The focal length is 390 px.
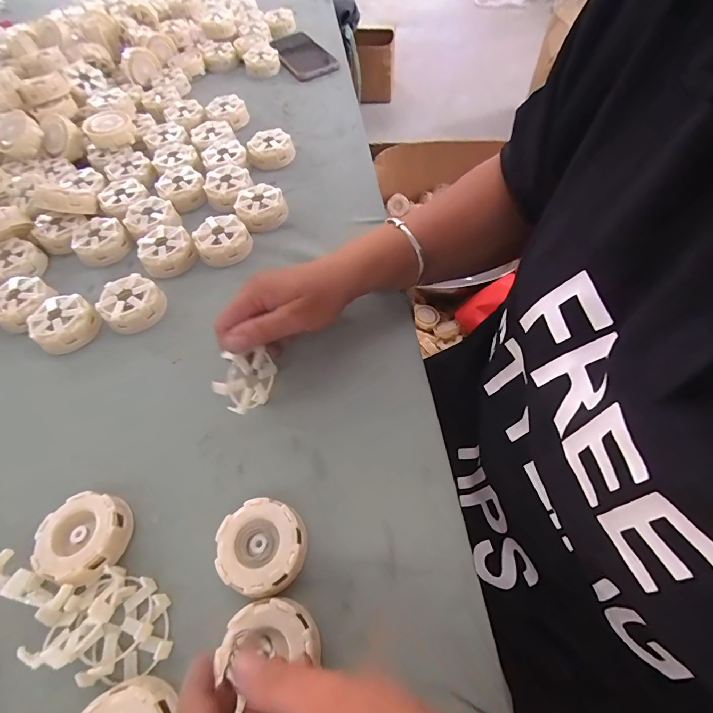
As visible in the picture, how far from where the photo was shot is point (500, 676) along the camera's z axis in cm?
23.9

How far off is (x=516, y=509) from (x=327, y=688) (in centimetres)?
20.6

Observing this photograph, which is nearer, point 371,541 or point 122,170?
point 371,541

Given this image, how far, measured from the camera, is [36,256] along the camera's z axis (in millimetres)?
448

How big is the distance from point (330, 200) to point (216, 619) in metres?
0.452

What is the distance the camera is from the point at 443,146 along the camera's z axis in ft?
3.608

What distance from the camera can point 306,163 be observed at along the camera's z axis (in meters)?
0.531

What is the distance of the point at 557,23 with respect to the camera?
1257 mm

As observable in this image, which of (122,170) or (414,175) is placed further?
(414,175)

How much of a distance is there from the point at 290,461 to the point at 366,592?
0.372ft

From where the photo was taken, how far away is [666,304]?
7.32 inches

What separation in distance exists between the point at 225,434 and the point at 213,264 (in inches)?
8.14

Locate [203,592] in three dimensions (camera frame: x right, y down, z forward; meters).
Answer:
(-0.110, 0.171, 0.280)

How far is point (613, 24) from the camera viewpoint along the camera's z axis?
229mm

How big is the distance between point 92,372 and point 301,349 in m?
0.211

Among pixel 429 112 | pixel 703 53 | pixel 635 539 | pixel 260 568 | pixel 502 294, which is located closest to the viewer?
pixel 703 53

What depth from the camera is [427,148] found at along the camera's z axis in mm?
1080

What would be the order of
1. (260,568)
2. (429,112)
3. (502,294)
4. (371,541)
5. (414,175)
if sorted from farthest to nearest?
(429,112) > (414,175) > (502,294) > (371,541) > (260,568)

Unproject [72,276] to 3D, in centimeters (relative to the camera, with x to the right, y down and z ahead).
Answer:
(-33.7, -9.5, 46.0)

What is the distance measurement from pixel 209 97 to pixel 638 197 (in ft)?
2.073

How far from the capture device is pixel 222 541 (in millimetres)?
275

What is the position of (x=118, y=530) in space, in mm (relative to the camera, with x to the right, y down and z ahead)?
(-175, 128, 285)

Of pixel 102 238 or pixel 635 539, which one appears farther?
pixel 102 238
